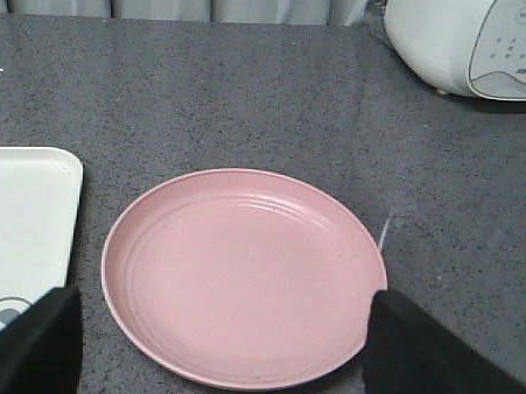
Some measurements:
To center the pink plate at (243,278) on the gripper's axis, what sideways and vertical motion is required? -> It's 1.3 cm right and 14.2 cm down.
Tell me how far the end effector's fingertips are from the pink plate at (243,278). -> Looks like 30.4 cm.
